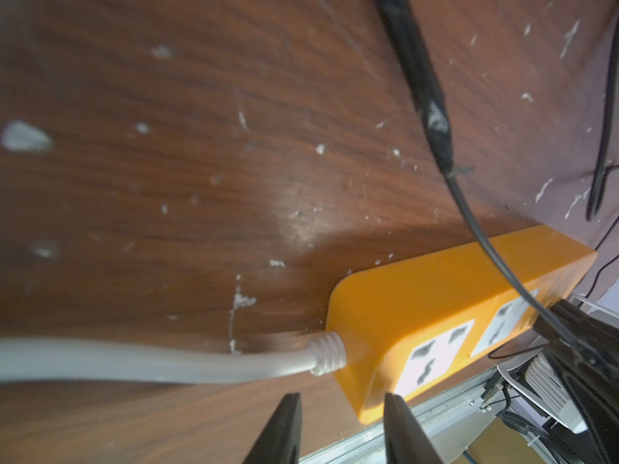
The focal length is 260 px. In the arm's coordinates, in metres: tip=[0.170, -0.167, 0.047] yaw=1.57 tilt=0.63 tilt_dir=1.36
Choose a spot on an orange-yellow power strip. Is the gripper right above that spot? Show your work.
Orange-yellow power strip: at (421, 314)
Going straight down, the gripper lands at: (339, 390)
Gap right in the picture: about 0.030 m
Gap up in the picture: about 0.024 m
Picture right, in the arm's axes = (cos(yaw), sin(yaw)) = (cos(1.57), sin(1.57)) = (0.001, 1.000)
Picture up, in the arm's axes = (-sin(yaw), cos(yaw)) = (-1.000, 0.001)
Move = gap right * picture right + gap up * picture up = 0.030 * (0.001, 1.000) + 0.024 * (-1.000, 0.001) = (-0.024, 0.030) m
Target = tip + move = (0.170, -0.167) + (-0.024, 0.030) = (0.146, -0.137) m
Distance to move = sqrt((-0.024)^2 + 0.030^2) = 0.038 m
Lined up (within 0.02 m)? 0.038 >= 0.02, so no
